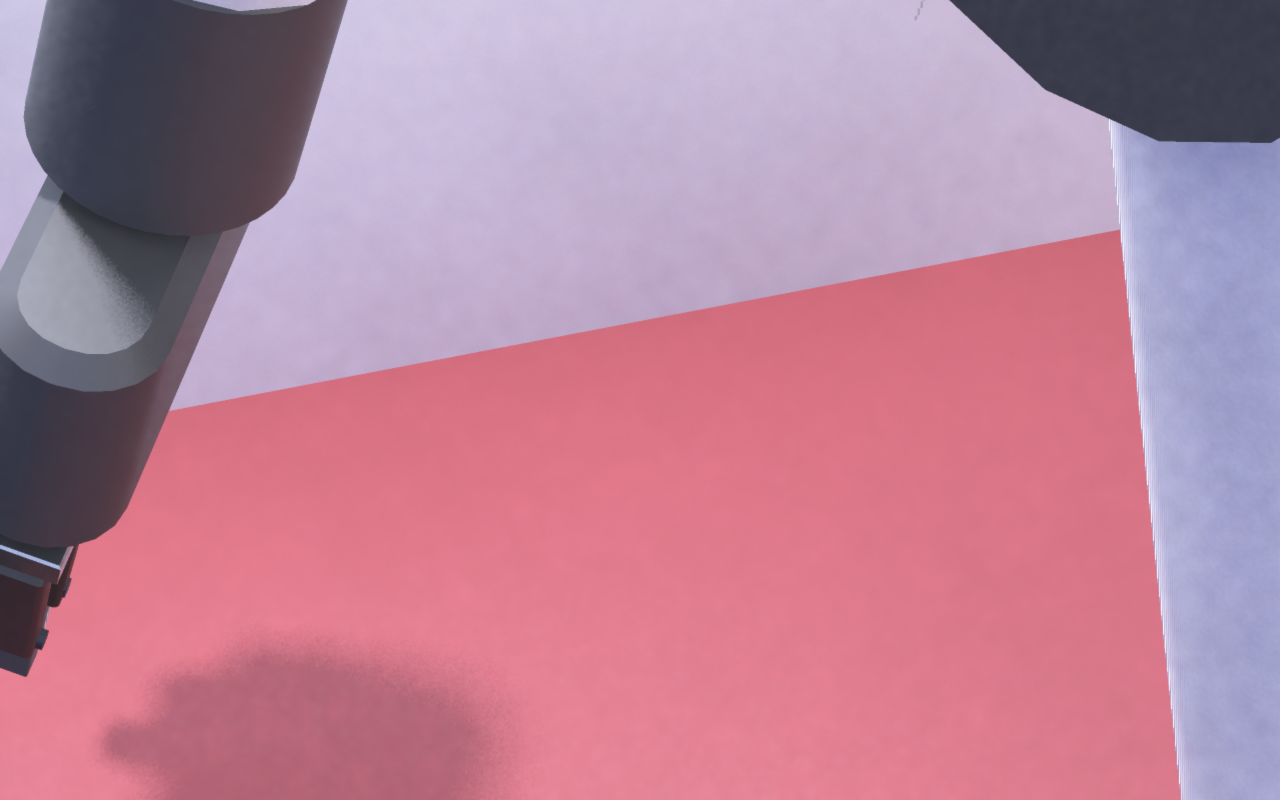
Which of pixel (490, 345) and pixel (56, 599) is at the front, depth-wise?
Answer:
pixel (56, 599)
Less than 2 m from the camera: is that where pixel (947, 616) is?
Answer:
yep
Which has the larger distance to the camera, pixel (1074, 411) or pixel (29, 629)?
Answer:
pixel (1074, 411)
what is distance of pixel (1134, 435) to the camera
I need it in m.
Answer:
0.957
